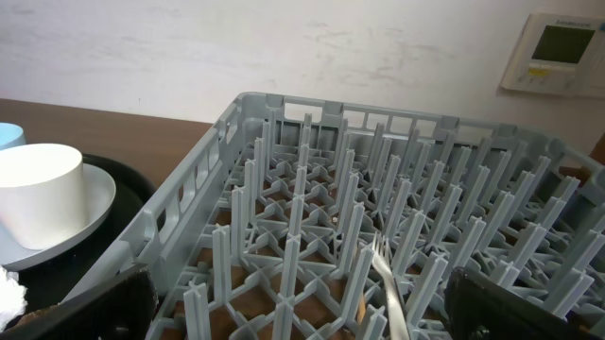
The pale plate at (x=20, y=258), left or right of the fingertips, and how much in centimeters? Roughly is fine. Tell me briefly.
Answer: Should be 25cm to the left.
How far is the pale plate beyond where the jaws currently end, along the gripper axis in centimeters? Roughly is fine. Answer in a sentence.
Answer: It's 14cm.
How far are the fingers' ends from the round black tray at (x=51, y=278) in centimeters? Roughly is fine. Tell me briefly.
Answer: 29cm.
